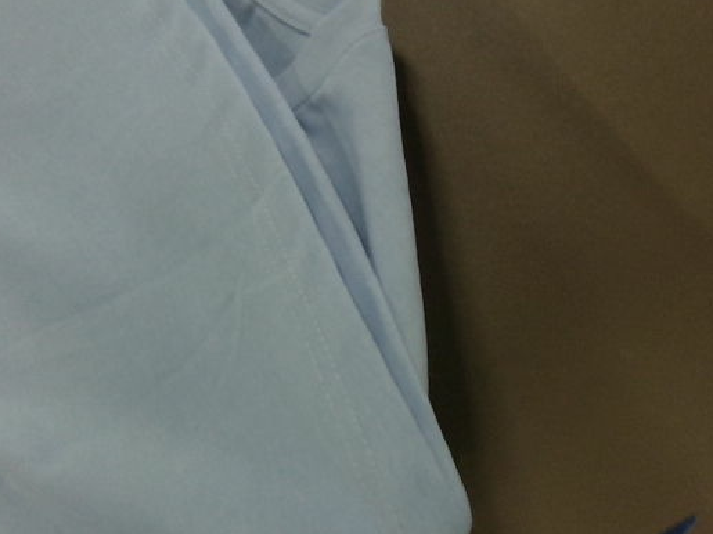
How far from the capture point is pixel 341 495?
0.216 meters

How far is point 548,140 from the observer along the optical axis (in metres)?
0.218

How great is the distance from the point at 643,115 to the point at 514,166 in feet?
0.146

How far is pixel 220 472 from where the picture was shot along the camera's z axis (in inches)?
9.69

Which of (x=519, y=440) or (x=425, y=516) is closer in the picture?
(x=425, y=516)

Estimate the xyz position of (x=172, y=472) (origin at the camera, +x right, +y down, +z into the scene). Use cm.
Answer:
(-7.1, 8.0, 25.1)

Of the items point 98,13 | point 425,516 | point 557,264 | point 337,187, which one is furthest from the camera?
point 98,13

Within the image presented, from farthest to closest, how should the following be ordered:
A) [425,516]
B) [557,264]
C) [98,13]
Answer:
[98,13] > [557,264] > [425,516]

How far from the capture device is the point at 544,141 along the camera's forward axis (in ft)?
0.715

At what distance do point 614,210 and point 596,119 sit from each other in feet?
0.103

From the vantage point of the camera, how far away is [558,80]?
21.6 centimetres

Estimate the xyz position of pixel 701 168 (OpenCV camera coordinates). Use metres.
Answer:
(0.112, -0.032, 0.206)

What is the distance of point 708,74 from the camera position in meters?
0.205

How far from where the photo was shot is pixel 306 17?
25.4 cm

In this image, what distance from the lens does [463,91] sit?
22.4cm

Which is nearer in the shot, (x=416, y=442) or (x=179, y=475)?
(x=416, y=442)

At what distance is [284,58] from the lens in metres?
0.257

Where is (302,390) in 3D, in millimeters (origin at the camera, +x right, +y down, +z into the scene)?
(-20, 45, 234)

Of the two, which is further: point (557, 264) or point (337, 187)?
point (337, 187)

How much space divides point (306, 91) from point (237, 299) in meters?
0.087

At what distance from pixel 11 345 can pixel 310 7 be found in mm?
188

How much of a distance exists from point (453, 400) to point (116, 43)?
20.2 cm

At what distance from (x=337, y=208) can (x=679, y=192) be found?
0.388ft
